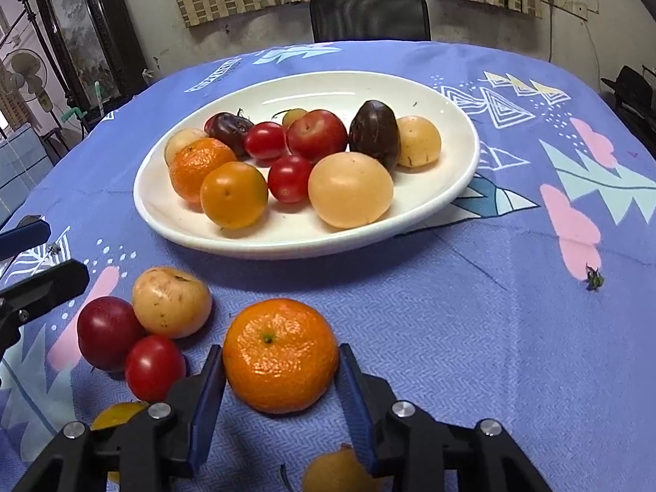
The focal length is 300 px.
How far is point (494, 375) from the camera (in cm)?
10.2
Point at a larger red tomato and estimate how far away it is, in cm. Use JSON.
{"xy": [153, 364], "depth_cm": 11.9}
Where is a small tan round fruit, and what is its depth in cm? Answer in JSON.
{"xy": [172, 304], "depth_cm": 13.0}
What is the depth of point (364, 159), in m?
0.145
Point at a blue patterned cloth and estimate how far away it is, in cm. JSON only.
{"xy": [476, 313], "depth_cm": 12.1}
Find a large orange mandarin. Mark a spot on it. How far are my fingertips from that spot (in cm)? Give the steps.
Where the fingertips would meet: at (285, 359), depth ~ 12.9 cm
Large orange mandarin: at (279, 344), depth ~ 10.5 cm
Forward = object depth - fingertip depth = 10.5 - 12.9 = -2.4 cm
Right of the fingertips ~ -0.2 cm
Down from the fingertips ~ -1.2 cm
Straight-line distance = sqrt(forward**2 + right**2 + down**2) = sqrt((-2.4)**2 + (-0.2)**2 + (-1.2)**2) = 2.7 cm
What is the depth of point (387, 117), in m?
0.153
